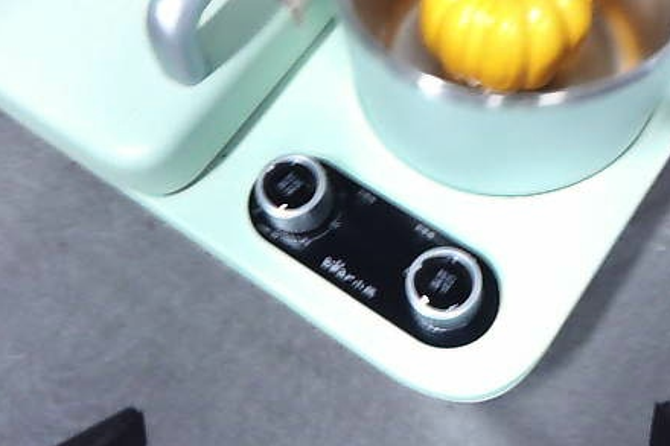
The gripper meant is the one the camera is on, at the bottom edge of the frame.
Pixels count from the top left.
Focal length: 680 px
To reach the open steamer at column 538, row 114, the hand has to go right.
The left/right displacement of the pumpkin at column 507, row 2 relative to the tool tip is 0.048 meters right.
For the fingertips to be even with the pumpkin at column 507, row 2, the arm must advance 0.222 meters.
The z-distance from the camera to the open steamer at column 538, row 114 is 0.259 meters.
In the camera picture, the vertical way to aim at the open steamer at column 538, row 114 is up.
